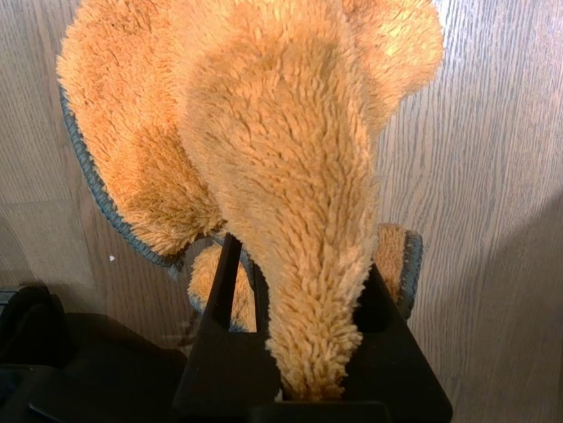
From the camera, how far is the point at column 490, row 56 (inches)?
Estimated at 16.1 in.
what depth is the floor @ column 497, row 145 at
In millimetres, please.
442 mm from the camera.
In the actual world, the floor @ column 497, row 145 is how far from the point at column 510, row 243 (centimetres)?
It comes to 12.0 cm.
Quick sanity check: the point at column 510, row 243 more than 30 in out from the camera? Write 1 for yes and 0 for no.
0
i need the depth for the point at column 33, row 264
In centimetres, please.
50.7 cm or so.
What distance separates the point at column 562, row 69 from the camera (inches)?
I'd estimate 16.3 in.
